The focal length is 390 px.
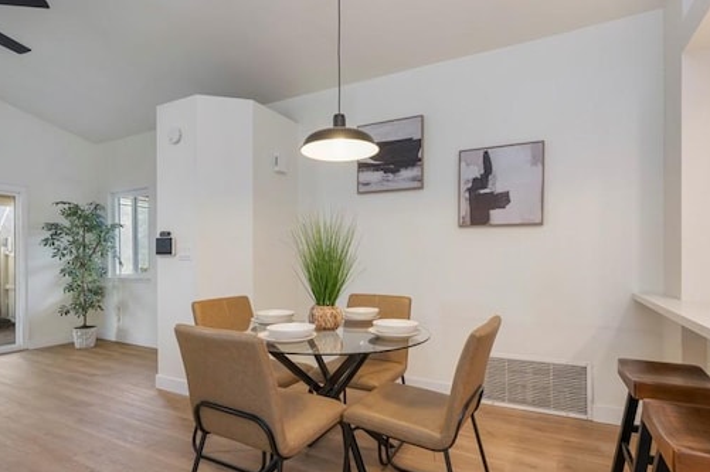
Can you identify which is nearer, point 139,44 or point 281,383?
point 281,383

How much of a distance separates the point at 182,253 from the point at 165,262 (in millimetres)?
222

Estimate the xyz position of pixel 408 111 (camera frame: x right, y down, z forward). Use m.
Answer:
(0.45, -1.06, 3.43)

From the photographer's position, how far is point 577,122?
291 centimetres

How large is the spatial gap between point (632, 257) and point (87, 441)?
12.3 ft

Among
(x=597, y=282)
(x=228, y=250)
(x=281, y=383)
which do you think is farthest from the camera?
(x=228, y=250)

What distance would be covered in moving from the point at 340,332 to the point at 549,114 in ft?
7.35

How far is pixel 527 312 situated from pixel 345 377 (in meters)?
1.66

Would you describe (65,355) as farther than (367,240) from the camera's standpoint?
Yes

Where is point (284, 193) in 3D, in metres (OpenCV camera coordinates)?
(-0.70, -0.40, 3.73)

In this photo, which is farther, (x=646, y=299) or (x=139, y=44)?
(x=139, y=44)

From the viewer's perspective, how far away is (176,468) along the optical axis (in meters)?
2.00

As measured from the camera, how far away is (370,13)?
2866mm

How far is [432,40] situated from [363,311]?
2.16 m

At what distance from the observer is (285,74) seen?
3.59 meters

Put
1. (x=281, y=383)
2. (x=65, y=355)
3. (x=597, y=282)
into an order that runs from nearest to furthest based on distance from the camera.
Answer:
(x=281, y=383), (x=597, y=282), (x=65, y=355)

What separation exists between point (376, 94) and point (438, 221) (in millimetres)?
1291

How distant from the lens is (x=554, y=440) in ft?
8.05

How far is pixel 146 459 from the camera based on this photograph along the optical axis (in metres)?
2.07

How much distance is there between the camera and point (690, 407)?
136 cm

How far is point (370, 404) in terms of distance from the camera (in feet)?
5.58

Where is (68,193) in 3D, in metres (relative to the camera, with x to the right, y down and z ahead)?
(-3.88, -0.57, 4.96)

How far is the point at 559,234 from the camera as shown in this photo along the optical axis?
115 inches
